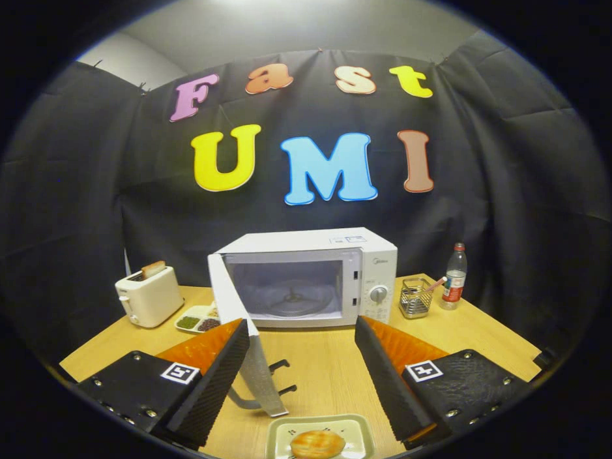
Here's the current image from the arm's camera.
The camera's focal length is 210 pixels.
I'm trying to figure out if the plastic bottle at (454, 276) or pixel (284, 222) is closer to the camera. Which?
plastic bottle at (454, 276)

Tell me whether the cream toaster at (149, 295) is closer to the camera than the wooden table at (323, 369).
No.

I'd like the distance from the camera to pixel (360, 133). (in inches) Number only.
28.6

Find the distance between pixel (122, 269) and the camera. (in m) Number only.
0.732

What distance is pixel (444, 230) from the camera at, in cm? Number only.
71.5

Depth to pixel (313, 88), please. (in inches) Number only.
28.3

